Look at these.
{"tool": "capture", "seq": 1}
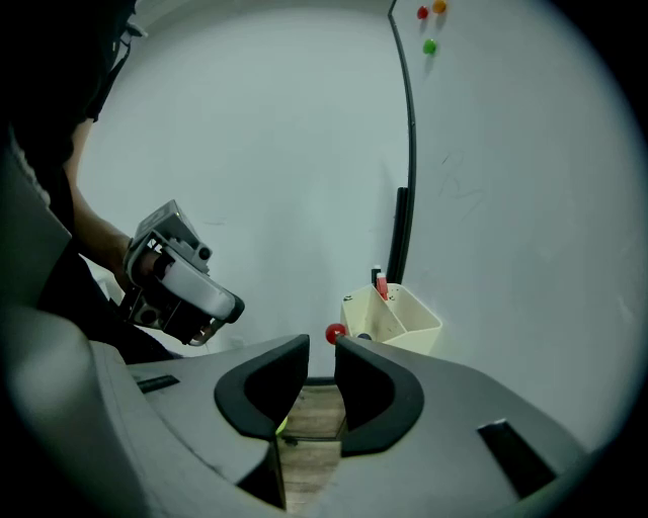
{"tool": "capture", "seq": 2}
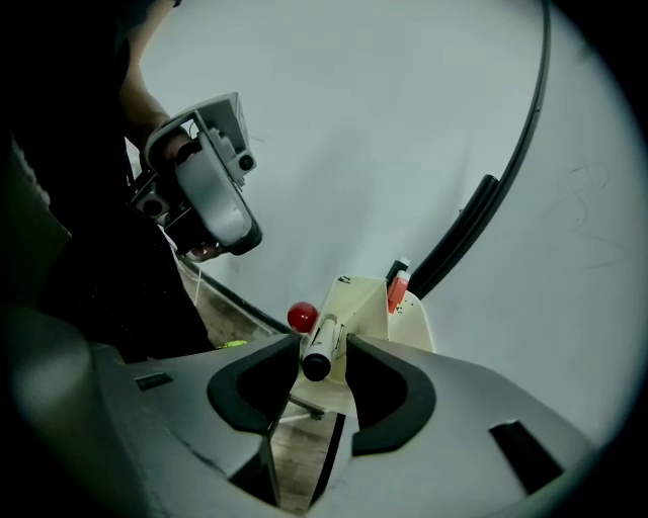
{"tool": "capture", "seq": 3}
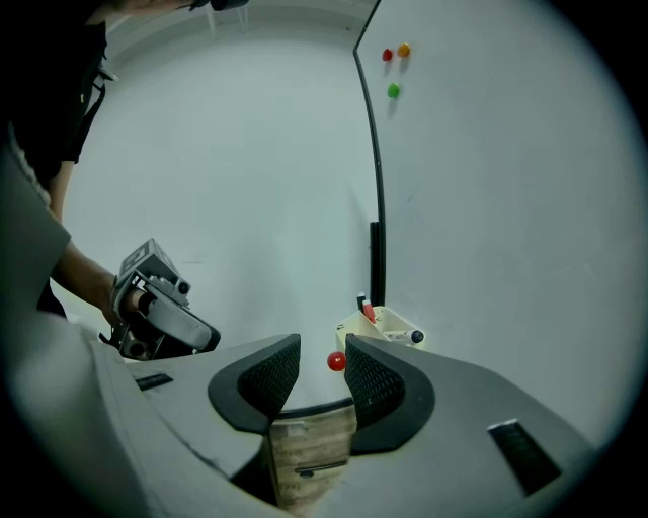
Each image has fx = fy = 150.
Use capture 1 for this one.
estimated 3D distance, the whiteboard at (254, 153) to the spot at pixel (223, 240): 394 mm.
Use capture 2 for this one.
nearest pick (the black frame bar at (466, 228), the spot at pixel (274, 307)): The black frame bar at (466, 228).
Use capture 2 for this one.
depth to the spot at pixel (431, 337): 115 mm.
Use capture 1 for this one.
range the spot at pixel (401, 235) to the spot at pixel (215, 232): 704 mm.
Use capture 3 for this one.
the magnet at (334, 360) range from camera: 198 mm.
